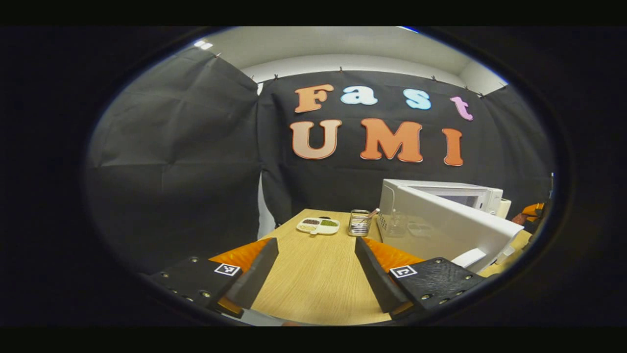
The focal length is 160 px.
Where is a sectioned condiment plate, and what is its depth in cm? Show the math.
Position in the image: (314, 226)
Opposite edges: (296, 226), (339, 226)
Apparent size = 339 - 296 = 43 px
Real size ≈ 17.2 cm
Distance = focal length × real size / apparent size = 160 × 17.2 / 43 = 64.0 cm
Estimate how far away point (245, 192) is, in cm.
92.8
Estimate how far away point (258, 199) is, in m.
1.067
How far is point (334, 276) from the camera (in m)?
0.305
